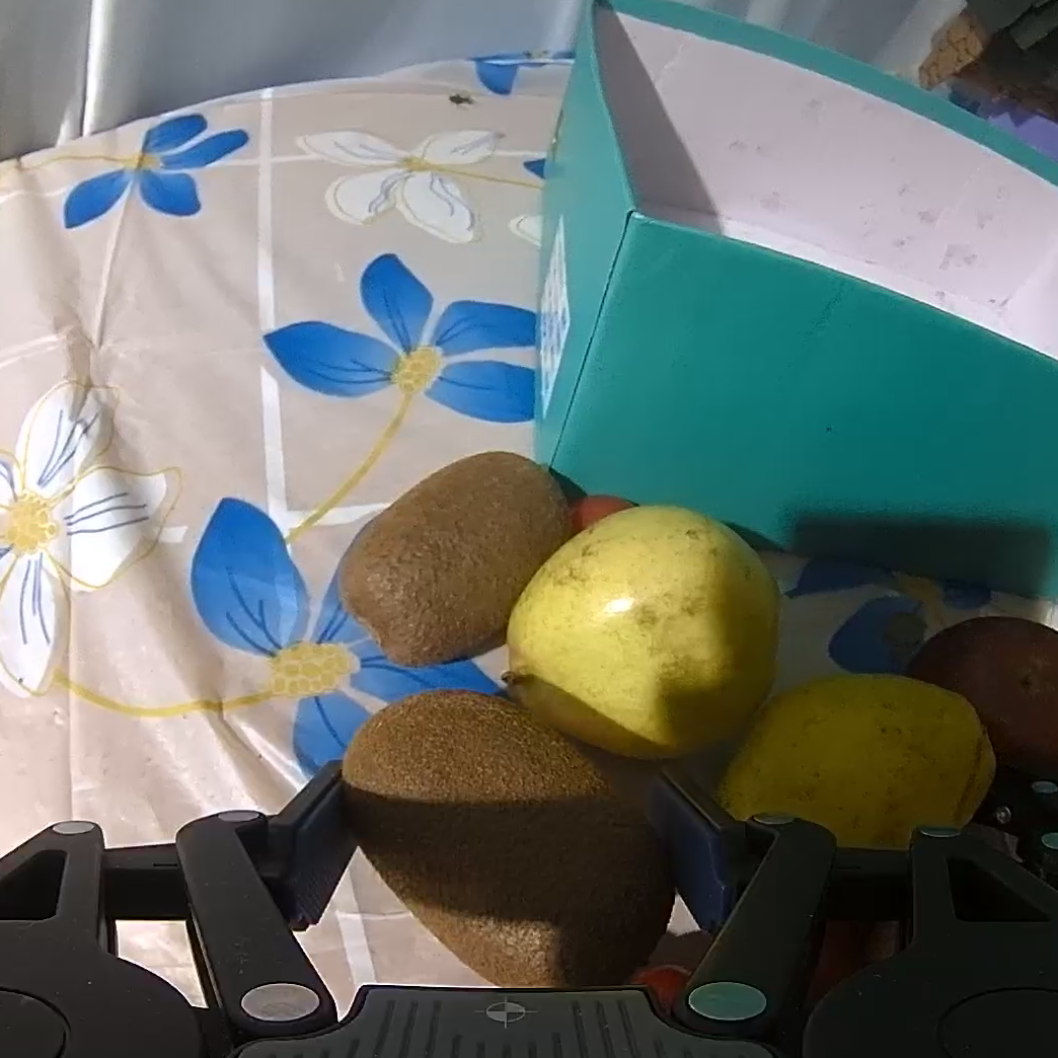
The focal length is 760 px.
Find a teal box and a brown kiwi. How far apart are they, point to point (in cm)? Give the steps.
Teal box: pixel (830, 316), depth ≈ 15.4 cm
Brown kiwi: pixel (498, 833), depth ≈ 12.4 cm
Gap in the image plane ≈ 13.0 cm
Depth gap = 15.4 − 12.4 = 3.0 cm
Distance = √(gap in the image plane² + depth gap²) = √(13.0² + 3.0²) = 13.3 cm
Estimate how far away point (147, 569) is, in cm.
20.2
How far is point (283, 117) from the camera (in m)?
0.336
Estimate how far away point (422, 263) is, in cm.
28.6
